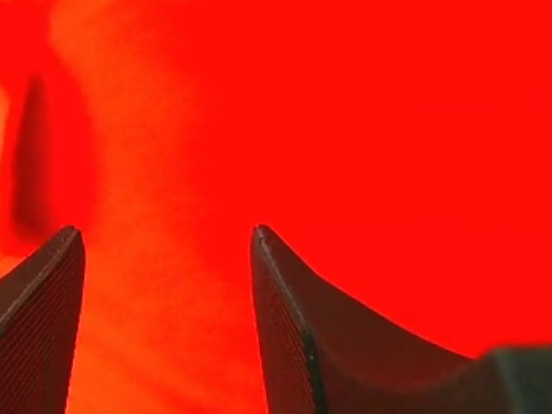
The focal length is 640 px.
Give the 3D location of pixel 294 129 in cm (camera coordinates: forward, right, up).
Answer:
(20.2, 0.5, 2.5)

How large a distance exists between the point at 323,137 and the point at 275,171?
0.070 ft

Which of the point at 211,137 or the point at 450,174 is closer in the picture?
the point at 450,174

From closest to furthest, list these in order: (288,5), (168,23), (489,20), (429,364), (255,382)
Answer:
1. (429,364)
2. (489,20)
3. (288,5)
4. (168,23)
5. (255,382)

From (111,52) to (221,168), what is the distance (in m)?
0.06

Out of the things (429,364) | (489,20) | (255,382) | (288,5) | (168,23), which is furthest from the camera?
(255,382)

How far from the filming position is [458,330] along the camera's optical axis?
197mm

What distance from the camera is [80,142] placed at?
9.79 inches

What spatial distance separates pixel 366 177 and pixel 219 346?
93 millimetres

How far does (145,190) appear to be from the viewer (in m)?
0.24

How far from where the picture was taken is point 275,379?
113mm

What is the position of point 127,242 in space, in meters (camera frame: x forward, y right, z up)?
(0.253, -0.060, -0.014)

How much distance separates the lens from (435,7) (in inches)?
6.66

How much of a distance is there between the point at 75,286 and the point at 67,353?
14 millimetres

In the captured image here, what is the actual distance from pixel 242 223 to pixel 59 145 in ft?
0.29

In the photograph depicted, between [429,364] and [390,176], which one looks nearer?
[429,364]

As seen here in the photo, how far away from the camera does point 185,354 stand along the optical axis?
10.07 inches

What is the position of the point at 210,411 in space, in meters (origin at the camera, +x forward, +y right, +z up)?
(0.260, -0.027, -0.081)

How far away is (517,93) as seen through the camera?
0.17 meters

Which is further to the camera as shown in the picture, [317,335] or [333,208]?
[333,208]

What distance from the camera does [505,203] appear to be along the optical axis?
0.586ft

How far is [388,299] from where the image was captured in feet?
0.67
